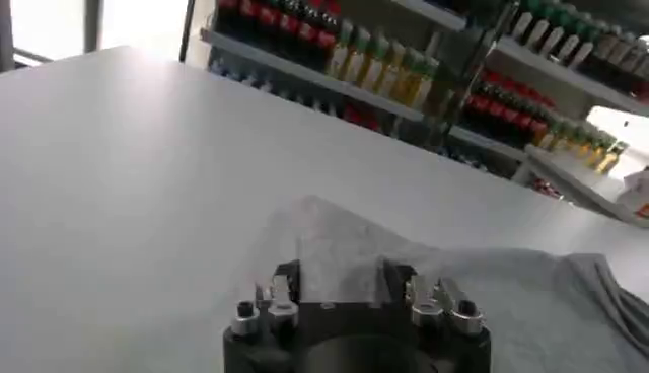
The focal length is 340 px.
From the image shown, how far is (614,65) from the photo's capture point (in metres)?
1.361

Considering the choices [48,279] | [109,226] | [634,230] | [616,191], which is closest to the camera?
[48,279]

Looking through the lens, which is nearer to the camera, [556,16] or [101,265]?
[101,265]

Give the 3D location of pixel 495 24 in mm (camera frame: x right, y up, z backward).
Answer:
(565, 552, -1103)

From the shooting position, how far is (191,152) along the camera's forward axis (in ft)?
1.033

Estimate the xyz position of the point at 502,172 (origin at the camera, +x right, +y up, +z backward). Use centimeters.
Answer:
(85.9, 8.8, -161.8)

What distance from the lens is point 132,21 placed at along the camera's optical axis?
5.561ft

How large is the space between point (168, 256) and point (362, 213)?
188 millimetres

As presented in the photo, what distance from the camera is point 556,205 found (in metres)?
0.648

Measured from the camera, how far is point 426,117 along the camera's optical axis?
1343 mm

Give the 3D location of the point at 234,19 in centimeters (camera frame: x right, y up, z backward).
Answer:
(-32.3, 60.8, -118.1)

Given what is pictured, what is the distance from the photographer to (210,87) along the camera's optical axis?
0.482 m

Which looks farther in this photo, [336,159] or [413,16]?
[413,16]

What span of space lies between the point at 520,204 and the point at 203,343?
0.562m

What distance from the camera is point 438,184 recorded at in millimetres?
495

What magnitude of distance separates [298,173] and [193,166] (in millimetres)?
108

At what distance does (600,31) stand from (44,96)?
1.747 meters

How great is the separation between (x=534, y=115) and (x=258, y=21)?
118.5 cm

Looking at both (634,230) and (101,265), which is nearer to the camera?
(101,265)

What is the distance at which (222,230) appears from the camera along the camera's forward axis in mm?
240

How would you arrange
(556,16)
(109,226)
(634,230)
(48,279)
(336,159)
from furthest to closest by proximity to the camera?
(556,16)
(634,230)
(336,159)
(109,226)
(48,279)

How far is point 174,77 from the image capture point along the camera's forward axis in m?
0.467

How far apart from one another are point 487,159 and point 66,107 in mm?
1708
